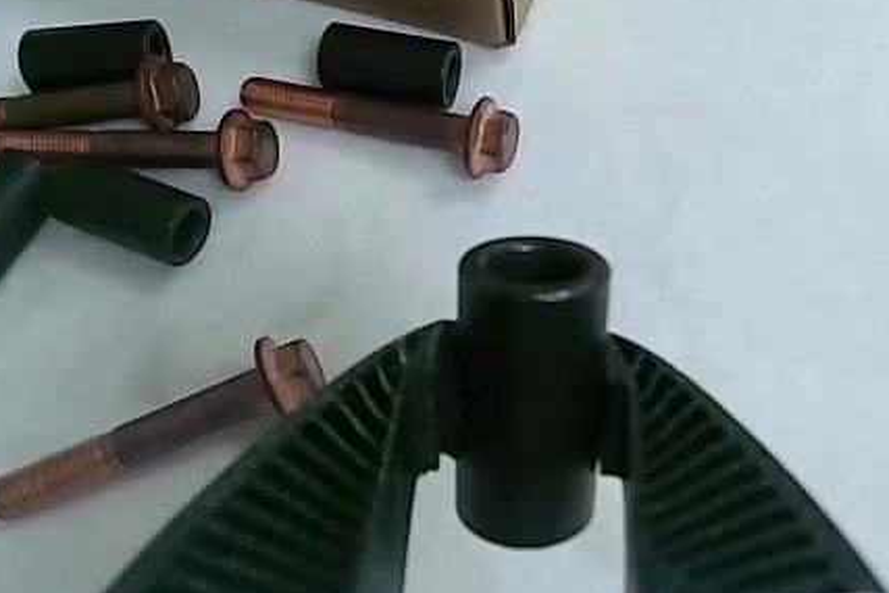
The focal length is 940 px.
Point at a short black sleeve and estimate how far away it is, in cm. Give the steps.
Location: (534, 417)
Opposite edges: (529, 548), (537, 238)
Size in the image = sqrt((537 - 529)^2 + (548 - 238)^2) = 310 px
Physical size: about 4.6 cm
Depth = focal length * physical size / size in the image = 940 * 4.6 / 310 = 13.9 cm
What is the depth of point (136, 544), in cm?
20.4
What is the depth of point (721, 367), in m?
0.22
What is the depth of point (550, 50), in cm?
25.9
